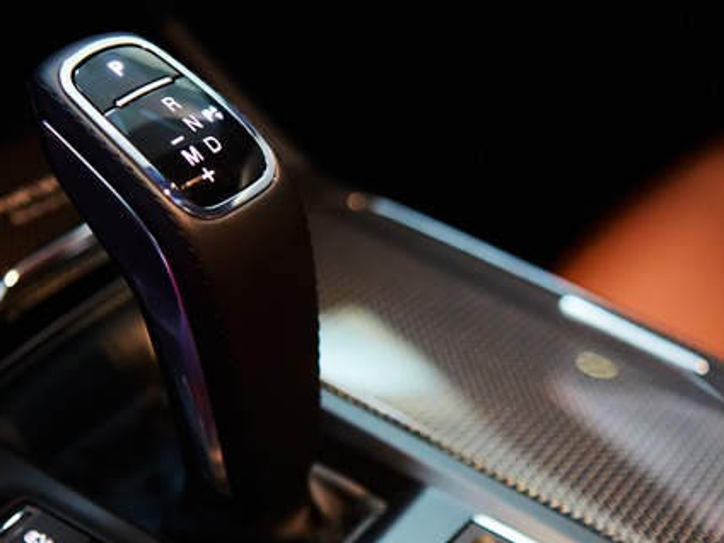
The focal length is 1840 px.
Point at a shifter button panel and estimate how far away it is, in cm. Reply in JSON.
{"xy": [192, 142], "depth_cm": 46.3}
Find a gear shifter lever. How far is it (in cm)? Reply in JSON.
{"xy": [197, 258], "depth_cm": 45.5}
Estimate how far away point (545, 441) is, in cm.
55.9
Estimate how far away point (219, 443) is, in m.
0.507
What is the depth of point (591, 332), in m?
0.616
